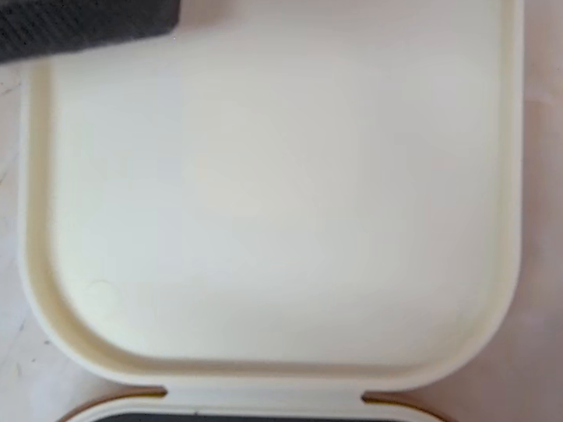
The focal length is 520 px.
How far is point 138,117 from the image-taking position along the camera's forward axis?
14.1cm

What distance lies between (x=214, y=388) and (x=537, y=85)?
0.111 m

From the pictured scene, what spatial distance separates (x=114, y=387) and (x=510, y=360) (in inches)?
3.91

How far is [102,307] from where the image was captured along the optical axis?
0.131 metres

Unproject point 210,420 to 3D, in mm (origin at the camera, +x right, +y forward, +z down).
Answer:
(-16, 117, 45)

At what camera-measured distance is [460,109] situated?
138 mm

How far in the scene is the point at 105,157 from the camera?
0.458 feet

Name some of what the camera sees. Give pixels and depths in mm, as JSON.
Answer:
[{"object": "cream case", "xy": [270, 391], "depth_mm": 118}]

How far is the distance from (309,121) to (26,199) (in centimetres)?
7.3

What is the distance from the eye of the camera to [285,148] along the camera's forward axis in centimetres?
13.4

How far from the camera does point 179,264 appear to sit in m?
0.131

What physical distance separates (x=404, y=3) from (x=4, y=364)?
13.6cm

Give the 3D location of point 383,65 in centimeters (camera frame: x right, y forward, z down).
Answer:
(2.7, 14.0, -3.5)

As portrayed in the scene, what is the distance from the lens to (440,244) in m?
0.129

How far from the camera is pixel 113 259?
0.438ft
